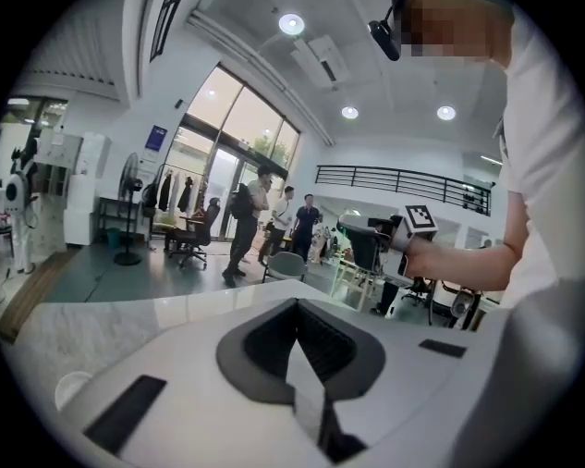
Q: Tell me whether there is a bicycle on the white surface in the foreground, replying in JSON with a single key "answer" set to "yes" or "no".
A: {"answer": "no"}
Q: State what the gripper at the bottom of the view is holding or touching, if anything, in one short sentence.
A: The gripper doesn't appear to be holding any object.
Q: How far is the point at (201, 129) from where the picture was taken in feet?
A: About 7.6 feet.
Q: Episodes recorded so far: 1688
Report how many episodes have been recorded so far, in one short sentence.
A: So far, 1688 episodes have been recorded.
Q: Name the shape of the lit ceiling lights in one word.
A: Round
Q: How far is the hall located at (263, 218) from where the picture was taken in feet?
A: 13.5 feet from the camera.
